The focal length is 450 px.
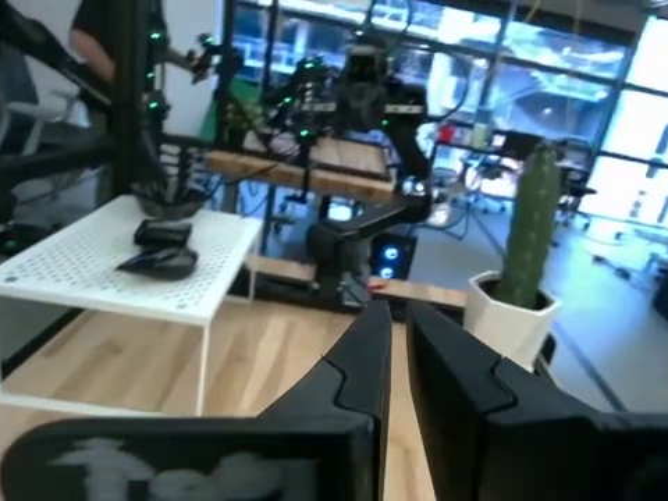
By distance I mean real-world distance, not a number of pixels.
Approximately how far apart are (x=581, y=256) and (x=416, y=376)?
4840 mm

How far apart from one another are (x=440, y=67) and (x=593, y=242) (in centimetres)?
243.0

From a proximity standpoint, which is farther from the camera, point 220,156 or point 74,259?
point 220,156

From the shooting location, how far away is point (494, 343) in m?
0.679

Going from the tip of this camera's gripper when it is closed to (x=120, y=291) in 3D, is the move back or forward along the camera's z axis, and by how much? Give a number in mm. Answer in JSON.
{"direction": "forward", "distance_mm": 381}

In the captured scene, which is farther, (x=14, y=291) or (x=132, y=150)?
(x=132, y=150)

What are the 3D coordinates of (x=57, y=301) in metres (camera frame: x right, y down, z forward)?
(-0.275, 0.051, 0.469)

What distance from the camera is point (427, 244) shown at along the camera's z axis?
3.768m

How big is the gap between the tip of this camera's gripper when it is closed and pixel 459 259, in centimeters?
361.7

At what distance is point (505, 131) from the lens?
4408mm

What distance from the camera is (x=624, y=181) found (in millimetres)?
4554

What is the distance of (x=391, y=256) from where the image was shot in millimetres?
2445

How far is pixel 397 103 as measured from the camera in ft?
2.037

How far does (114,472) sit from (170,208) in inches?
26.25

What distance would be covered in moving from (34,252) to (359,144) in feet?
6.110

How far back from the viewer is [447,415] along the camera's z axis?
2.95 inches

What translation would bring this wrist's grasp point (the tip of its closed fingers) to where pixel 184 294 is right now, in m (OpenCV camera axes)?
(-0.179, 0.030, 0.396)

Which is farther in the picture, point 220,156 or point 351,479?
point 220,156

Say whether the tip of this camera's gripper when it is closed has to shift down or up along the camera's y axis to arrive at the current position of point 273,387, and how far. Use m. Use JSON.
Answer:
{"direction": "down", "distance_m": 0.166}

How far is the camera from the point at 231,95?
6.174ft

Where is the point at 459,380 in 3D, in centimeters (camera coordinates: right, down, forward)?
(1.9, 2.0, 6.8)

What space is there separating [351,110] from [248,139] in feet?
4.699

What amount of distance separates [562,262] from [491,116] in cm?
165.9

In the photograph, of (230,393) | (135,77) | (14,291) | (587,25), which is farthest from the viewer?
(587,25)

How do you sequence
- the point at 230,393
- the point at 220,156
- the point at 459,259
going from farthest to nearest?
the point at 459,259
the point at 220,156
the point at 230,393

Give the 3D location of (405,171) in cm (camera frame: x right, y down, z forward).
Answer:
(14.6, -15.8, 90.4)

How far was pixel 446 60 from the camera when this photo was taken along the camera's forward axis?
446.2 centimetres
